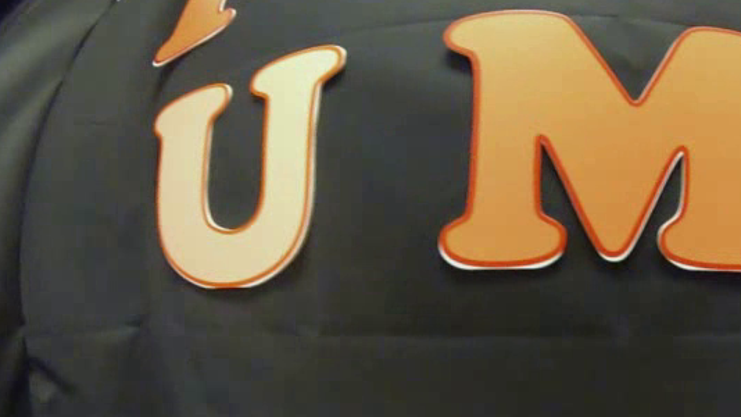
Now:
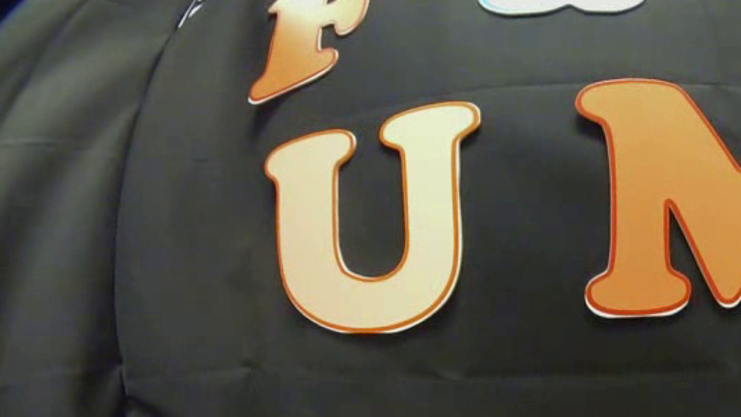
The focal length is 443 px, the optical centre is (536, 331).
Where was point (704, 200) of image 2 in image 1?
[585, 136]
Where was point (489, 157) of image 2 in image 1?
[351, 99]
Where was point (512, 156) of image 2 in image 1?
[376, 97]
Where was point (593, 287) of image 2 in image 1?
[448, 233]
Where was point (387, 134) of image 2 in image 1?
[257, 82]
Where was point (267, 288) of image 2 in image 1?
[151, 245]
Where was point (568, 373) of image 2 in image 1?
[423, 333]
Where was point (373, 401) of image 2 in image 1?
[236, 362]
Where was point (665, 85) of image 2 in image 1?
[551, 15]
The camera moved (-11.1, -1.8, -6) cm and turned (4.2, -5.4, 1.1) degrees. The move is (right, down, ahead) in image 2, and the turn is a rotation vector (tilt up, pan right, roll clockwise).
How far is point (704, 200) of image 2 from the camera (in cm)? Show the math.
Match in image 1: (585, 136)
Lens distortion: too large to triangulate
Estimated depth ≈ 47.4 cm
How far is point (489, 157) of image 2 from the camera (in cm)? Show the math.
Match in image 1: (351, 99)
Lens distortion: too large to triangulate
Estimated depth ≈ 49.5 cm
